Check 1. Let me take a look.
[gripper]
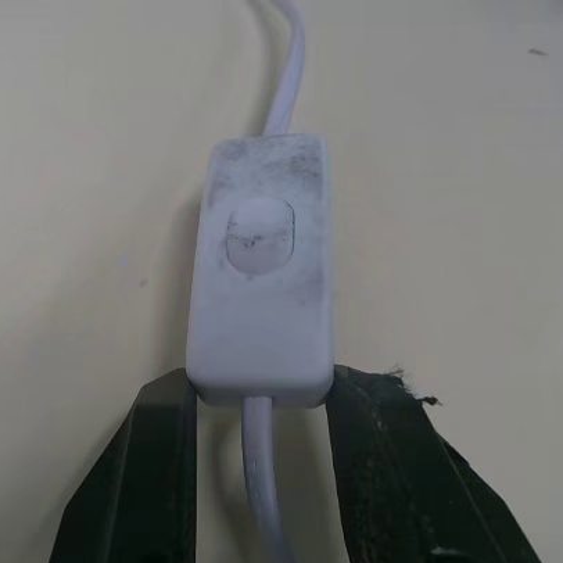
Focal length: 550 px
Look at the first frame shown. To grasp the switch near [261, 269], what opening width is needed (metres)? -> 0.012 m
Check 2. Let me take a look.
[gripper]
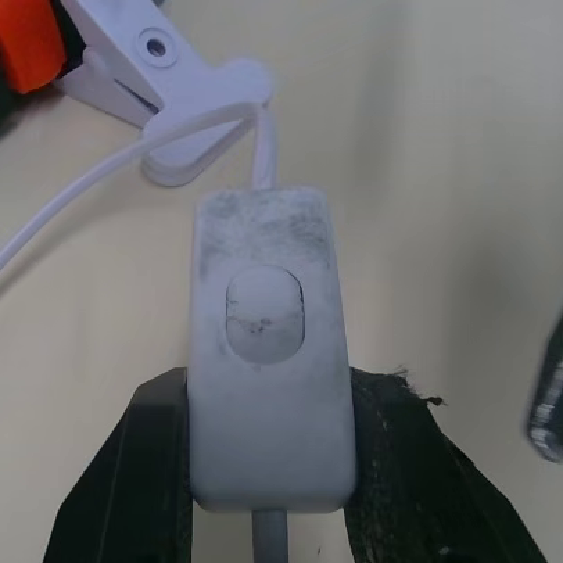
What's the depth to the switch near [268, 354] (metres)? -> 0.080 m
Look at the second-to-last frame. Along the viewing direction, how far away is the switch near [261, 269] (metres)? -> 0.092 m
